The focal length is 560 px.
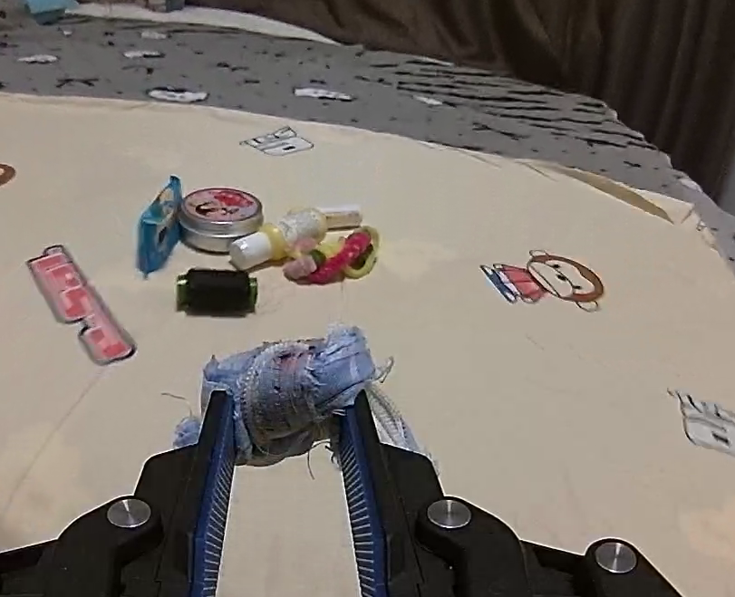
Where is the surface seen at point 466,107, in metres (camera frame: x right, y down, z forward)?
(0.186, -0.342, 0.963)

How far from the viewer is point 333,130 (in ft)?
2.278

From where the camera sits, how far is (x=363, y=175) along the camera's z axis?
60.2cm

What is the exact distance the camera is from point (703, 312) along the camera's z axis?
0.480 metres

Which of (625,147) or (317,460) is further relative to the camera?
(625,147)

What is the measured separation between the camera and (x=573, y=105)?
120.8cm

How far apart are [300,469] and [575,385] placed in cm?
20.1

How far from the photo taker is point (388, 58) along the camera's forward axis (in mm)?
1273

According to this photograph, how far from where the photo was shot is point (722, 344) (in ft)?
1.435

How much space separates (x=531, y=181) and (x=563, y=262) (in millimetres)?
193

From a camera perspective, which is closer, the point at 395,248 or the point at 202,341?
the point at 202,341

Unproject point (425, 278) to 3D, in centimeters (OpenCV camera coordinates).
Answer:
(4.7, -1.6, 44.6)

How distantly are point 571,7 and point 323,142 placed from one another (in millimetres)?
1300

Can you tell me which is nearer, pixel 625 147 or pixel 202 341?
pixel 202 341

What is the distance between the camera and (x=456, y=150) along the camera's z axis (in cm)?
70.8

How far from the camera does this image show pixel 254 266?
419 millimetres

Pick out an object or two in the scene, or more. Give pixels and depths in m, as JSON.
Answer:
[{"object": "frayed blue cloth scrap", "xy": [287, 392], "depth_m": 0.128}]

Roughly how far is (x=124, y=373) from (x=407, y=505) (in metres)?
0.261
